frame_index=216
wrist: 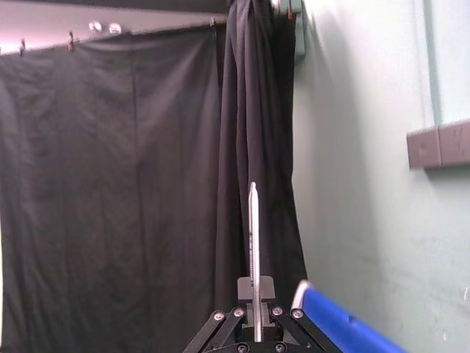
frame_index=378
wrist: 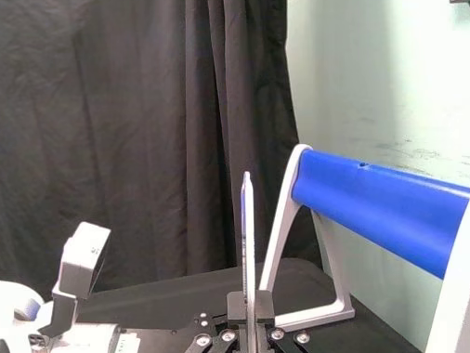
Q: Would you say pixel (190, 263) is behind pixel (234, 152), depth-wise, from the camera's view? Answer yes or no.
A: Yes.
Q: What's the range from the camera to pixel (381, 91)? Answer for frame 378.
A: 88.0 cm.
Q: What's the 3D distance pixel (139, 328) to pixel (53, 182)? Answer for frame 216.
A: 74.8 cm.
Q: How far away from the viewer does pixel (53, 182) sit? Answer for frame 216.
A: 129.0 cm.
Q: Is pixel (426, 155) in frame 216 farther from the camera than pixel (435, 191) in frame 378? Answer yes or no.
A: Yes.
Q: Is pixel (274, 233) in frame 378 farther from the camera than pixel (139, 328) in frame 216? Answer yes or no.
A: No.
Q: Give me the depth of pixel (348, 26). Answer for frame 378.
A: 96.6 cm.
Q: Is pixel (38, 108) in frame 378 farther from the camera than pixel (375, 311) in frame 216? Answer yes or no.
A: Yes.
